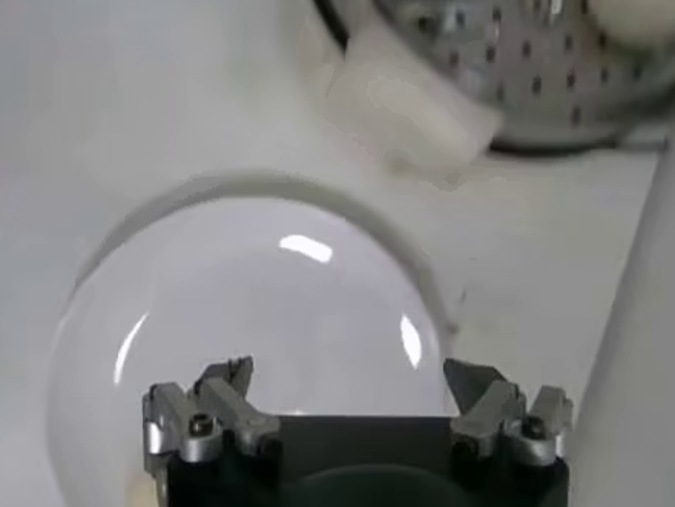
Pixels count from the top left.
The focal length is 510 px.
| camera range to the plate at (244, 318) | 425 millimetres |
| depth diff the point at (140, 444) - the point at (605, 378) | -92 millimetres |
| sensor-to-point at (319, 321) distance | 436 millimetres |
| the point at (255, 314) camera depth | 426 millimetres |
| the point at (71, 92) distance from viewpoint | 404 millimetres |
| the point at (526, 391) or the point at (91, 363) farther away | the point at (526, 391) |
